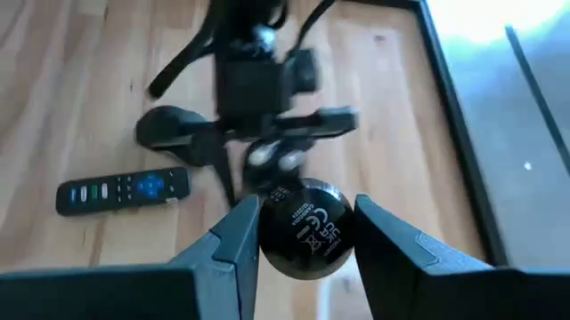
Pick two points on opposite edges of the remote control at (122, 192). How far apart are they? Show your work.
True size ≈ 4.0 cm
Opposite edges: (120, 174), (125, 207)
Apparent size = √((125 − 120)² + (207 − 174)²) = 33 px
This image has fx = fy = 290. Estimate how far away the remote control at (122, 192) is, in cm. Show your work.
Distance from the camera = focal length × true size / apparent size = 290 × 4.0 / 33 = 35.2 cm
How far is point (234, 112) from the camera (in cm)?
21.3
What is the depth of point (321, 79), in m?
0.467
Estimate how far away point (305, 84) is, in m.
0.215
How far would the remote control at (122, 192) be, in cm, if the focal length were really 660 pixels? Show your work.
Distance from the camera = focal length × true size / apparent size = 660 × 4.0 / 33 = 80.0 cm
